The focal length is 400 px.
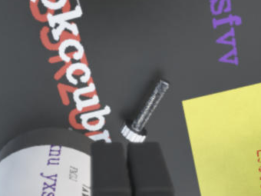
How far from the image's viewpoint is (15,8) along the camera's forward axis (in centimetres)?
16.0

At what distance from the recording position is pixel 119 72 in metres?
0.176

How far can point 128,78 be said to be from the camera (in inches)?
7.01

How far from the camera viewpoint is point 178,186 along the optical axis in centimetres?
20.8
